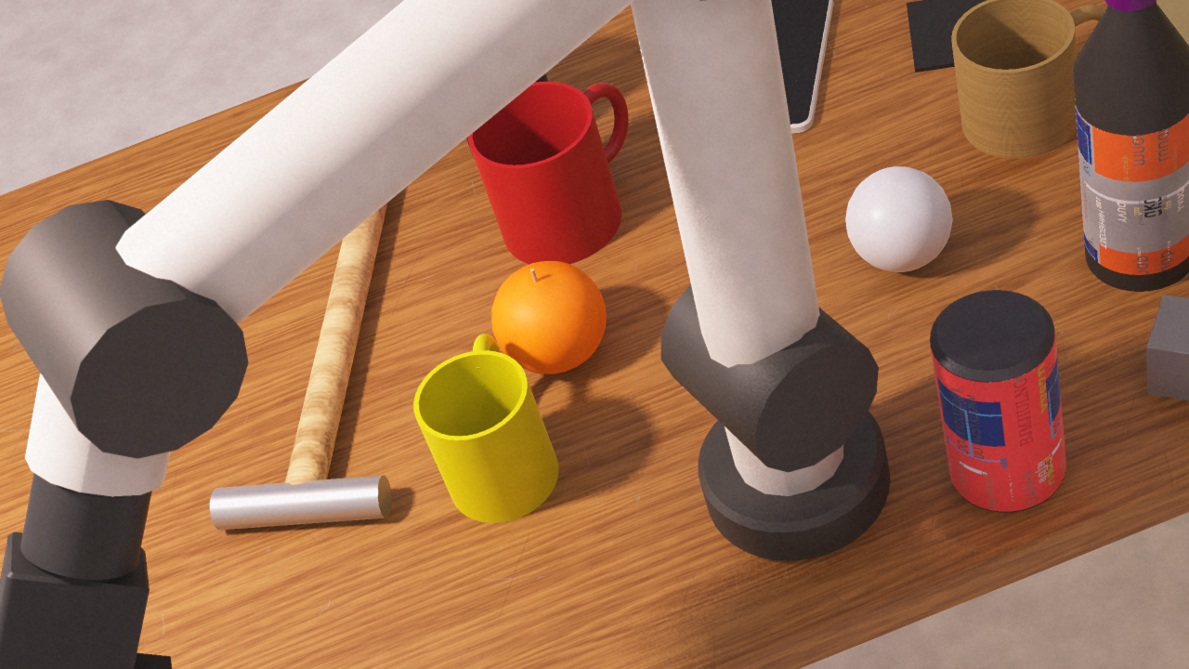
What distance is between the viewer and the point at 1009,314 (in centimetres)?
107.3

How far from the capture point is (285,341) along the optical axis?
1.36 meters

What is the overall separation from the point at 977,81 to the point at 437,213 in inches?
15.31

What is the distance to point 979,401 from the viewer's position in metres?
1.06

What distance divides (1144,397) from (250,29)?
180.2 centimetres

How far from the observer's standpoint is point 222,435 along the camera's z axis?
1318 millimetres

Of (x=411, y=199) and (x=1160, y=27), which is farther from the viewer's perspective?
(x=411, y=199)

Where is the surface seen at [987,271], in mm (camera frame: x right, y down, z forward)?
(249, -40, 1264)

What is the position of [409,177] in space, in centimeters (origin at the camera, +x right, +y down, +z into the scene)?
(-8.2, -7.0, 88.9)

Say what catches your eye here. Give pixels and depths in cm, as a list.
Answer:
- can [999,400]: 106.0 cm
- mug [560,187]: 130.6 cm

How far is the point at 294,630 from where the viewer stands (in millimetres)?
1193

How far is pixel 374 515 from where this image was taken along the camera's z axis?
1.22 meters

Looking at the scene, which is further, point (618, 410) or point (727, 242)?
point (618, 410)

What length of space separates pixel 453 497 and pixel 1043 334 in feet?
1.23

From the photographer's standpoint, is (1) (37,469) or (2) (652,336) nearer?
(1) (37,469)

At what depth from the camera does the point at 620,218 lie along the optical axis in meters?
1.37

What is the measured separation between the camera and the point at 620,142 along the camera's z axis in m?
1.38

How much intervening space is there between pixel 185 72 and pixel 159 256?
1876 millimetres
